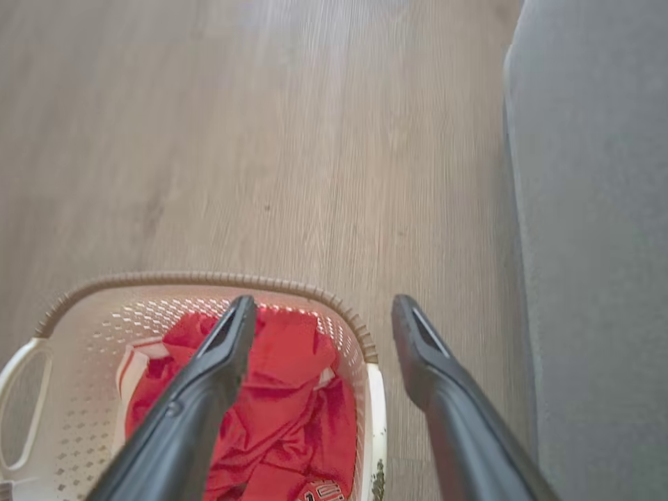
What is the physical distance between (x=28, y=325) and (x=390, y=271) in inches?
20.19

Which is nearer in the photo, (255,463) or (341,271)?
(255,463)

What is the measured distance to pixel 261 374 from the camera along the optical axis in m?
0.309

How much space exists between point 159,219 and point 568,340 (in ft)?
1.678

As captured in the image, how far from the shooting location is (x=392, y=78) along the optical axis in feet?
1.794

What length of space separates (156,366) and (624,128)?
42.3 centimetres

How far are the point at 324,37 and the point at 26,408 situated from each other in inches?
28.30

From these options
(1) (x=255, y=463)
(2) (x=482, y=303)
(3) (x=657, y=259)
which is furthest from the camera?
(2) (x=482, y=303)

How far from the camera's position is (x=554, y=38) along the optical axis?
26.2 cm

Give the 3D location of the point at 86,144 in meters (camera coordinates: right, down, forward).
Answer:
(-0.440, -0.189, 0.581)

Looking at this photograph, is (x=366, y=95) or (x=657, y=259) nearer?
(x=657, y=259)

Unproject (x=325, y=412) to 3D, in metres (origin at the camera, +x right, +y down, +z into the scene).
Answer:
(-0.009, 0.155, 0.327)

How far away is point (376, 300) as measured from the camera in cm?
42.0

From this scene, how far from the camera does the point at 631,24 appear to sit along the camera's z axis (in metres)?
0.187

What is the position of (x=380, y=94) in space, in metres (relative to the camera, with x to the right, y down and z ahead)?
(0.072, -0.246, 0.537)

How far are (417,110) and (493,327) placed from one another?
0.327 meters

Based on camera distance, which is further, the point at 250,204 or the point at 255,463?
the point at 250,204

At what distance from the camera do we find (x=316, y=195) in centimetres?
48.4

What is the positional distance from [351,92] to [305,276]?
0.311 metres

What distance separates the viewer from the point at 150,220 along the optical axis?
0.504 meters

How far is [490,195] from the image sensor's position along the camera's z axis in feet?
1.490

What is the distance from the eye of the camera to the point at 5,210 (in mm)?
551

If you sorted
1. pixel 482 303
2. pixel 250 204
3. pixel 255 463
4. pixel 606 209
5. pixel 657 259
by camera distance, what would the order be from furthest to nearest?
pixel 250 204
pixel 482 303
pixel 255 463
pixel 606 209
pixel 657 259
